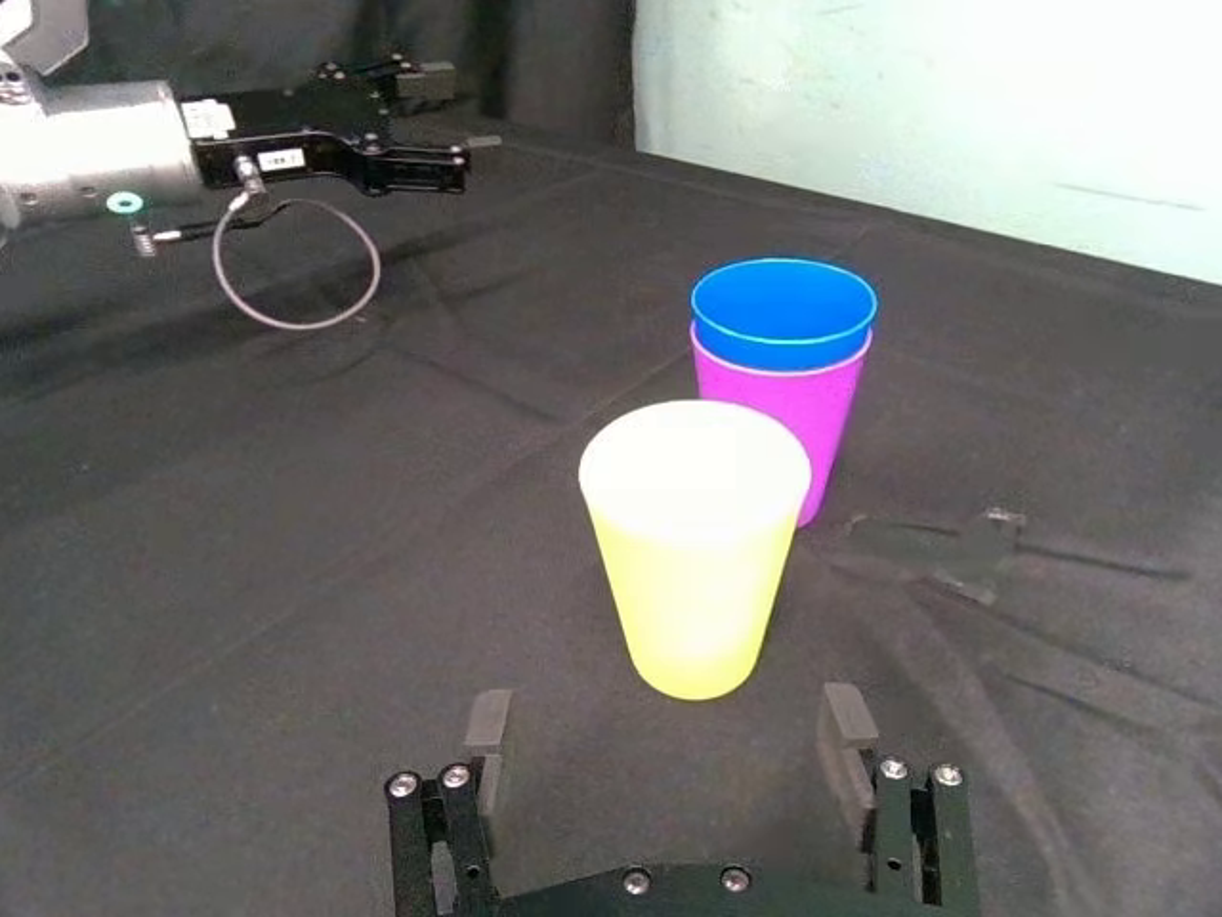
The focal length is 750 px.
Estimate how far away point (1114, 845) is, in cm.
20.4
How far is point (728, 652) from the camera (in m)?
0.230
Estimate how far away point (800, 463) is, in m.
0.209
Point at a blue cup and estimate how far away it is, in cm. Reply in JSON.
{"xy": [770, 314], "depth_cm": 29.6}
